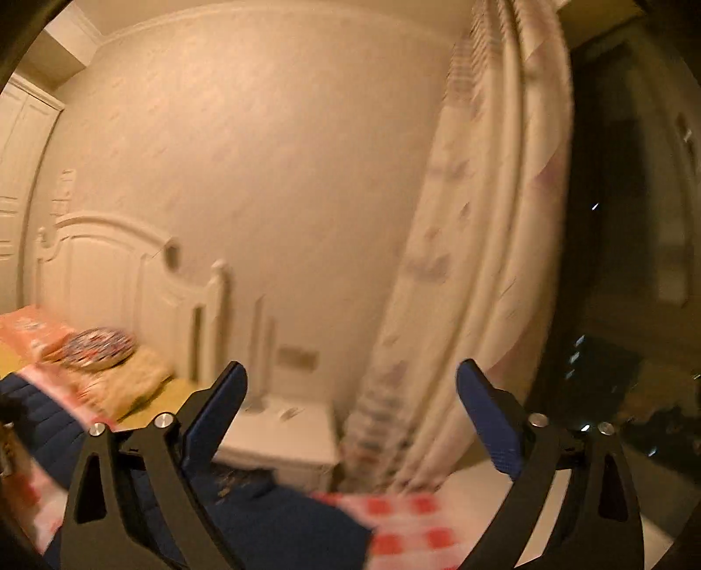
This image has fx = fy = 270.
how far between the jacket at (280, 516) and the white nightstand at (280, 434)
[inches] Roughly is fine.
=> 21 in
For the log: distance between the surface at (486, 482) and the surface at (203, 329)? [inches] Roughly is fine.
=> The distance is about 44 in.
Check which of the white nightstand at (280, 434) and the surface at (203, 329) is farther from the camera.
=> The surface at (203, 329) is deeper.
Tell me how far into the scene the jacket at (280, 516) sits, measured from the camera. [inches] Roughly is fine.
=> 14 in or so.
